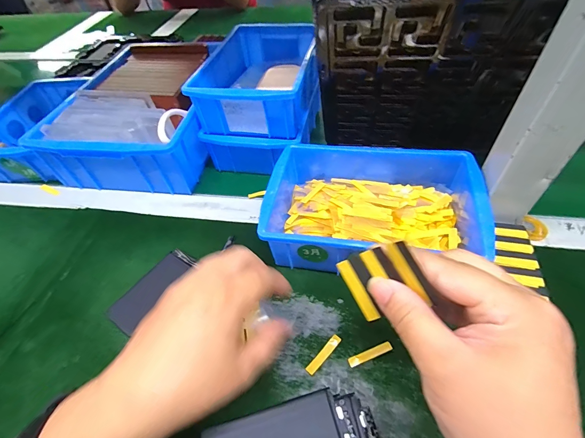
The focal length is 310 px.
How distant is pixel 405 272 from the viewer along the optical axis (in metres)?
0.167

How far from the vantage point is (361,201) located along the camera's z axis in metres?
0.335

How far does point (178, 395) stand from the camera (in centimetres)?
16.6

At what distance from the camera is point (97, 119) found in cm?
40.1

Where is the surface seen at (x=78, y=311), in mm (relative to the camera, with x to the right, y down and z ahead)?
(-215, 93, 312)

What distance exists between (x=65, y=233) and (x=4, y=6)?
1.690 m

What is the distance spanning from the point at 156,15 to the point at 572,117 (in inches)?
42.27

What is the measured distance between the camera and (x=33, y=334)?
302mm

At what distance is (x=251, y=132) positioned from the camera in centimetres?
37.7

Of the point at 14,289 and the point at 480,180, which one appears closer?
the point at 480,180

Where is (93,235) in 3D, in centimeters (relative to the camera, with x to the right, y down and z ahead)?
(-23.8, 2.0, 37.4)

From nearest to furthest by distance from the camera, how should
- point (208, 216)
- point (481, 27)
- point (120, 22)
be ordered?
1. point (481, 27)
2. point (208, 216)
3. point (120, 22)

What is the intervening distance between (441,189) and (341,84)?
0.159 metres

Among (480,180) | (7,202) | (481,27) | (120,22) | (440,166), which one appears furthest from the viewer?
(120,22)

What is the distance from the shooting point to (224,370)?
17.9 centimetres

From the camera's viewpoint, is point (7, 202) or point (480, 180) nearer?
point (480, 180)

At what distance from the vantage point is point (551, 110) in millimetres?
215

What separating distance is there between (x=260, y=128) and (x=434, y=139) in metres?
0.216

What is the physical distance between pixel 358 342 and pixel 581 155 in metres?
1.529

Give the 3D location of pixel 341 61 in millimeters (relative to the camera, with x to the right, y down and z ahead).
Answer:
(45, -144, 284)

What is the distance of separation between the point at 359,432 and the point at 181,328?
0.126 meters

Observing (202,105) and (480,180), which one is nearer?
(480,180)

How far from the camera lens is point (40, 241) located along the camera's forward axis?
37.7 centimetres
